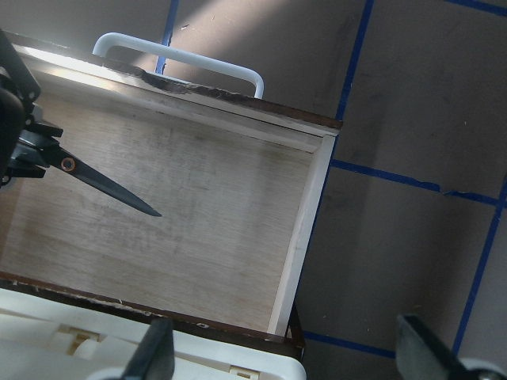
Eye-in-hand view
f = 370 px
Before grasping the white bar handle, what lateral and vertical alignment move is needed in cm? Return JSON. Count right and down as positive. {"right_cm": -14.9, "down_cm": -17.9}
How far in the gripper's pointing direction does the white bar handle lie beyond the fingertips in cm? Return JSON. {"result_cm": 20.0}
